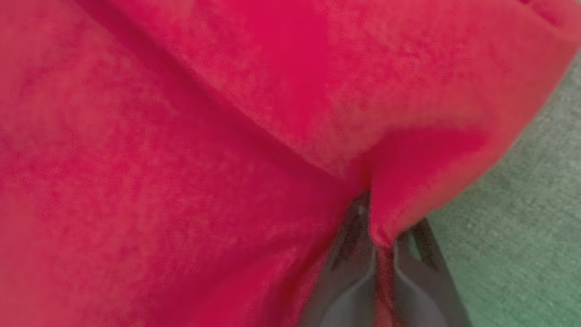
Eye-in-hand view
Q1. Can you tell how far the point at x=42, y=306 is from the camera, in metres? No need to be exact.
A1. Estimated at 0.13 metres.

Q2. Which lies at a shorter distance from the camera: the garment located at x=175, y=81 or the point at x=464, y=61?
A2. The point at x=464, y=61, it seems.

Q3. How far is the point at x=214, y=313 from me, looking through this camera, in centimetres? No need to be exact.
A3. Around 11 centimetres.

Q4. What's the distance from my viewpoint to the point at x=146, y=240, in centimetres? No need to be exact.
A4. It's roughly 11 centimetres from the lens.

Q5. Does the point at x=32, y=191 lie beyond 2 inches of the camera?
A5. yes

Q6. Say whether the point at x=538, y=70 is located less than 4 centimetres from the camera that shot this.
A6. no

